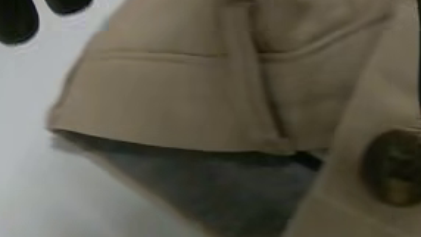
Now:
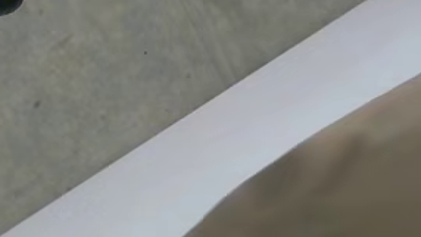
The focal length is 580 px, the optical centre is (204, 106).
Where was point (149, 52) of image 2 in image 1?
out of view
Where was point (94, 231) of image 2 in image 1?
out of view
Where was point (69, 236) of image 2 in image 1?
out of view
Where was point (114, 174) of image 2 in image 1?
out of view
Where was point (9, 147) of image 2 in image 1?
out of view
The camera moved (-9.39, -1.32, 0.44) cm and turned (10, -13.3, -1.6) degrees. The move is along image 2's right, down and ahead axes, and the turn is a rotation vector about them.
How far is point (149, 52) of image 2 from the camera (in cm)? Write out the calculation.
Match in image 1: out of view, so can't triangulate
Depth ~ 65.8 cm
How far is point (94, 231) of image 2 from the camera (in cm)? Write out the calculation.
Match in image 1: out of view, so can't triangulate
Depth ~ 54.5 cm
